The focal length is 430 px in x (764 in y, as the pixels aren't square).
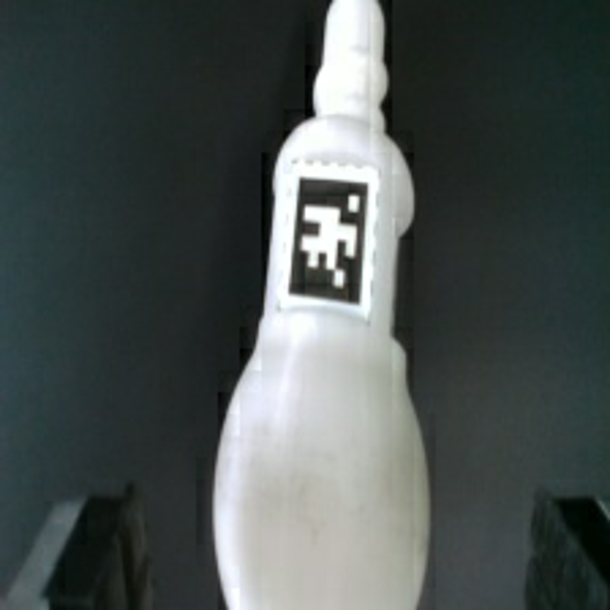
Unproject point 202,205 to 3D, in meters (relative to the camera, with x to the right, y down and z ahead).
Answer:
(-0.039, -0.019, 0.156)

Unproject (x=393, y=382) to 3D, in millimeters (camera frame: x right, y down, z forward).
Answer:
(22, 12, 111)

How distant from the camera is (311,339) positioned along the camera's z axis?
4.34 inches

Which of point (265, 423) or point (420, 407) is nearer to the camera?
point (265, 423)

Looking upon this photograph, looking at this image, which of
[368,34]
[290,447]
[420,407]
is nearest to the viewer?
[290,447]

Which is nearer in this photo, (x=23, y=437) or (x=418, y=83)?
(x=23, y=437)

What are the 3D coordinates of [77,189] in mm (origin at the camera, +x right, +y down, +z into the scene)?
(-81, -22, 151)

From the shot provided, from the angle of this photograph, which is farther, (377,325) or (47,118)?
(47,118)

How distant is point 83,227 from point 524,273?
165 millimetres

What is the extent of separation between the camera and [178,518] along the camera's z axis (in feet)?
0.486

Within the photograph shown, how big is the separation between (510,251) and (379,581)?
0.107 m

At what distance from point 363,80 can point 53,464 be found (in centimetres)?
12.4

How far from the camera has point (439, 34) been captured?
17.2 cm

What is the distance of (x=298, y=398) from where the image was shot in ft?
0.342

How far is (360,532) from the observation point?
0.096 meters

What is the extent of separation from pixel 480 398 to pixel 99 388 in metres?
0.138

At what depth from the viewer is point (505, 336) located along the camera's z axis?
6.59 inches

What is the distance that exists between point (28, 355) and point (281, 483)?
10.1 cm

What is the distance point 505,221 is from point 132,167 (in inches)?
5.57

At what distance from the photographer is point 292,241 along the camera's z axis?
120 millimetres

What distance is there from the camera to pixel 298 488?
9.8cm

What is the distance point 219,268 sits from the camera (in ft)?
0.509

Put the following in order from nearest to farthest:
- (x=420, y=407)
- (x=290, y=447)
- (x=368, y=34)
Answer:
1. (x=290, y=447)
2. (x=368, y=34)
3. (x=420, y=407)
